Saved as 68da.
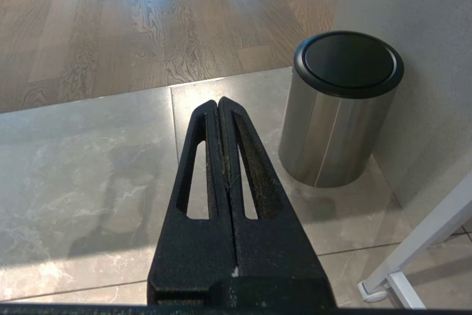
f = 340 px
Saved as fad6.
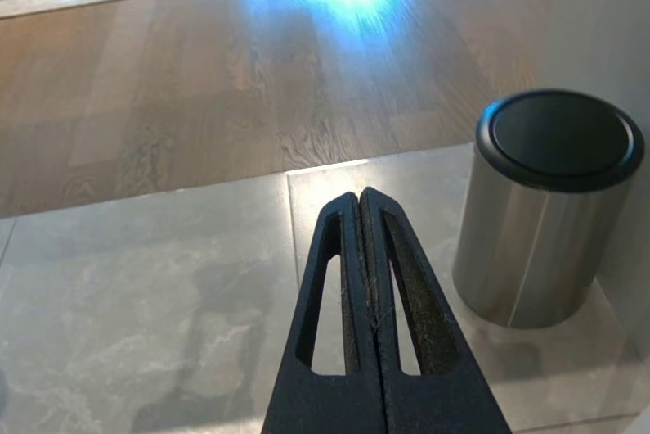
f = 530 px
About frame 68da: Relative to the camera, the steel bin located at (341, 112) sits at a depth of 630 mm.
